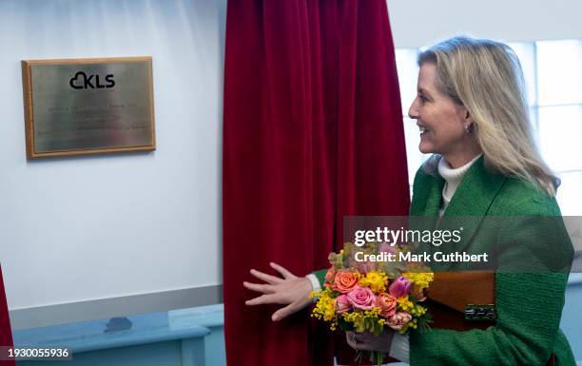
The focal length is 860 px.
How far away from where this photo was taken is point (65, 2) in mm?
2645

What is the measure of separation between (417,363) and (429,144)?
635 millimetres

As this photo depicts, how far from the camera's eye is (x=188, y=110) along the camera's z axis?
283cm

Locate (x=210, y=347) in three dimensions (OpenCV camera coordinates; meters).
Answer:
(-0.30, 0.62, 3.26)

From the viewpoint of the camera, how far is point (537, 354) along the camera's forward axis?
91.3 inches

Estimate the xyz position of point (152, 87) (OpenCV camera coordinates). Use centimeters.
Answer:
(-44, -30, 274)

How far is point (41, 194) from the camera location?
8.78ft

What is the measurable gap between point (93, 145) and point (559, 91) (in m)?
1.97

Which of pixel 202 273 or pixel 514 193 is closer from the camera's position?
pixel 514 193

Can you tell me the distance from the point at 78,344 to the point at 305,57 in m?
1.22

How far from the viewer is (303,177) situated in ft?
9.13

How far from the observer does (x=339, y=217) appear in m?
2.91

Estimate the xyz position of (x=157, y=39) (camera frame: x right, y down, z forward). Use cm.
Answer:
(-43, -46, 276)

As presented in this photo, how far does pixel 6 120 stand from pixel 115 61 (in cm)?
38

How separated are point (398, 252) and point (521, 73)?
63 cm

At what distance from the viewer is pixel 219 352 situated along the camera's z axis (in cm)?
329

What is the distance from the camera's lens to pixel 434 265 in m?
2.57

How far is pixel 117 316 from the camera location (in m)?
2.77

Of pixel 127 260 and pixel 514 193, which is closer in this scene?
pixel 514 193

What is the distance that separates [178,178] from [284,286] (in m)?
0.50
